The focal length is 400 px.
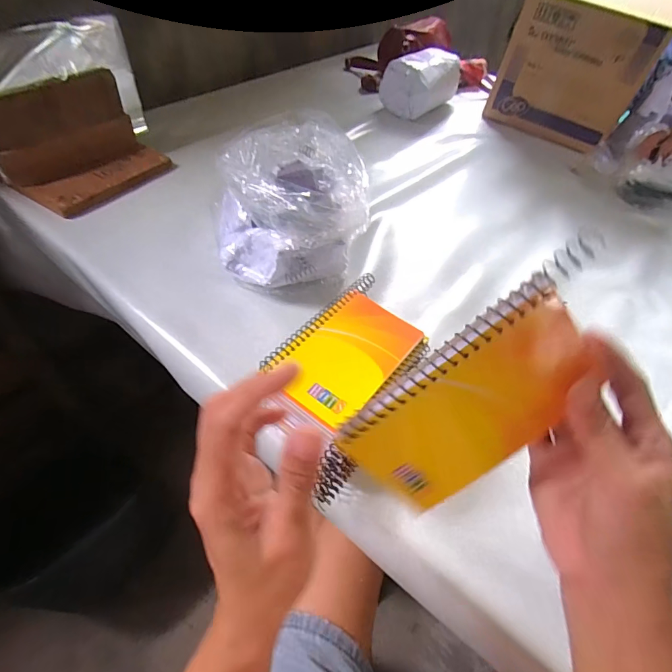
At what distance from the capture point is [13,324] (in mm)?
795

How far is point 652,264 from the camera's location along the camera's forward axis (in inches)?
23.89

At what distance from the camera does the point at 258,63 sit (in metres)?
0.99

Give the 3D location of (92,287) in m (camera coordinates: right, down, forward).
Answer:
(-0.333, -0.066, 0.542)

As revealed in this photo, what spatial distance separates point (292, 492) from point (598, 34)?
982 mm

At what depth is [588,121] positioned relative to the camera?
2.716 ft

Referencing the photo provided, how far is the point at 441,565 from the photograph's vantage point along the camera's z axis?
34.5 cm

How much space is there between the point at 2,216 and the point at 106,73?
30.5cm

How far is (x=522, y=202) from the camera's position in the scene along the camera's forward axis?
728 millimetres

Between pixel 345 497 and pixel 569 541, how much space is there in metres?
0.20

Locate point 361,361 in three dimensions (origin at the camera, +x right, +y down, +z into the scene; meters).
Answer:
(0.021, 0.021, 0.325)

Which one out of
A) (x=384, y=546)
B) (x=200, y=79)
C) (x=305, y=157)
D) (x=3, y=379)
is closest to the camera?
(x=384, y=546)

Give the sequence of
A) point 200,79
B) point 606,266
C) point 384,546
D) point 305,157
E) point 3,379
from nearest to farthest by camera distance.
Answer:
point 384,546, point 305,157, point 606,266, point 3,379, point 200,79

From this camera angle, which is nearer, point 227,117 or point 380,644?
point 227,117

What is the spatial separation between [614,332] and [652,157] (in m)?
0.43

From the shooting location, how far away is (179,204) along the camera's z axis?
0.64 m

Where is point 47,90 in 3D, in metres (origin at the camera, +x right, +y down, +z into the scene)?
(-0.414, -0.352, 0.568)

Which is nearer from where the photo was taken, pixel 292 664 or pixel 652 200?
pixel 292 664

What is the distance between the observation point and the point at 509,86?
2.841 ft

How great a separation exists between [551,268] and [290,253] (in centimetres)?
40.7

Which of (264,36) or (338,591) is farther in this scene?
(264,36)

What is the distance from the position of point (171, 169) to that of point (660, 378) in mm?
787

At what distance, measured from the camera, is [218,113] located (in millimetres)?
820
